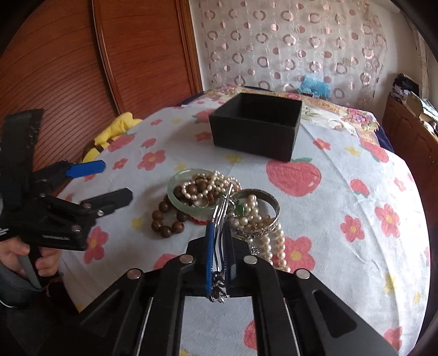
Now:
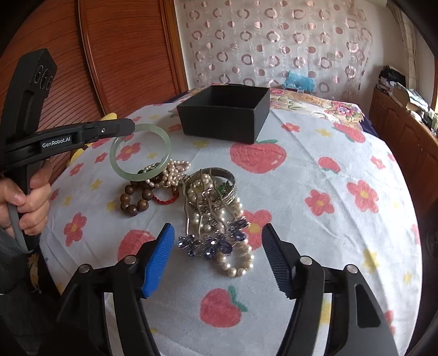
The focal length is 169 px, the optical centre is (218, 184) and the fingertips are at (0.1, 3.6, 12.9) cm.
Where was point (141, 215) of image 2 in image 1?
[176, 238]
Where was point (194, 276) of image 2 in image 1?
[239, 304]
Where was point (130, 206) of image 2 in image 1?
[163, 226]
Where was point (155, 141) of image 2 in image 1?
[182, 150]
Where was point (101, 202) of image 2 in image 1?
[125, 217]
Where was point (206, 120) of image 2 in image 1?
[241, 133]
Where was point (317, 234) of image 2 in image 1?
[350, 261]
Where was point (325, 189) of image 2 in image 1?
[357, 215]
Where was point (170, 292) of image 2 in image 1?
[213, 320]
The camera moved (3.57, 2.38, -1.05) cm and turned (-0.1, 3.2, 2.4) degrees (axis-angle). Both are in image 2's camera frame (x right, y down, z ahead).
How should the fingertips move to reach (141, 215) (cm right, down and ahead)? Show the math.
In image 1: (176, 238)
Lens distortion: too large to triangulate
Depth: about 17.8 cm
Right of the camera: about -8.8 cm
Down from the camera: about 3.6 cm
From the fingertips = (right, down, depth) - fingertips = (-8.8, 3.6, 17.8) - (0.1, 3.6, 12.9) = (-8.9, 0.0, 4.9) cm
Between the fingers? no
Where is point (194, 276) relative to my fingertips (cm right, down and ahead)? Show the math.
In image 1: (239, 304)
Lens distortion: too large to triangulate
Depth: about 12.8 cm
Right of the camera: about -2.0 cm
Down from the camera: about 7.8 cm
From the fingertips = (right, down, depth) - fingertips = (-2.0, 7.8, 12.8) - (0.1, 3.6, 12.9) = (-2.1, 4.2, -0.1) cm
Between the fingers? no
